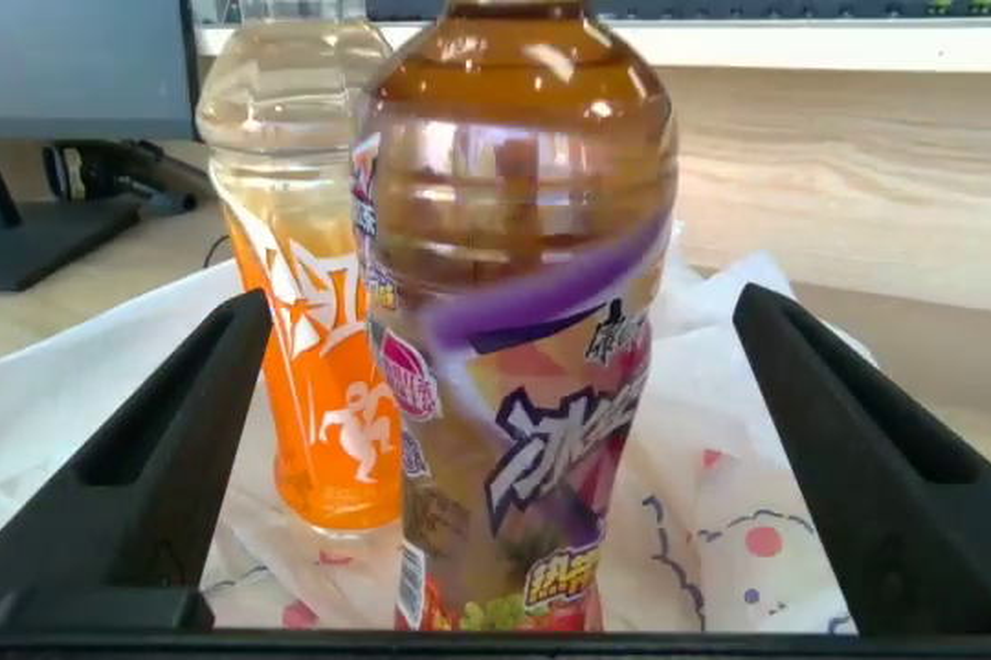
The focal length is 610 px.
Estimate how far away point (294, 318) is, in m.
0.19
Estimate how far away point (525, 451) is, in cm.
11.7
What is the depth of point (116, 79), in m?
0.45
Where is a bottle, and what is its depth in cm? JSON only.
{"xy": [516, 165], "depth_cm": 9.2}
